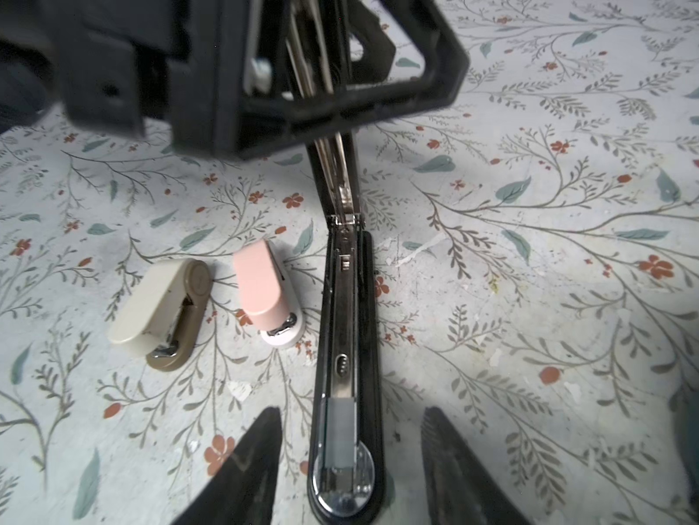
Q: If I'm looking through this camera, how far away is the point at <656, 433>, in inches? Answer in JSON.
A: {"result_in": 5.3}
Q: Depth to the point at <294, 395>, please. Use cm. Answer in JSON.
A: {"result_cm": 16.8}
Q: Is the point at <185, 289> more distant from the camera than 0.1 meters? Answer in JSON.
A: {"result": true}
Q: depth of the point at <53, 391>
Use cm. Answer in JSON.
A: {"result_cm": 19.3}
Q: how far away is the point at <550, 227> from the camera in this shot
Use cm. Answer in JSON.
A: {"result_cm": 19.5}
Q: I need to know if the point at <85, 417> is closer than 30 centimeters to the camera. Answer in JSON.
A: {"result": true}
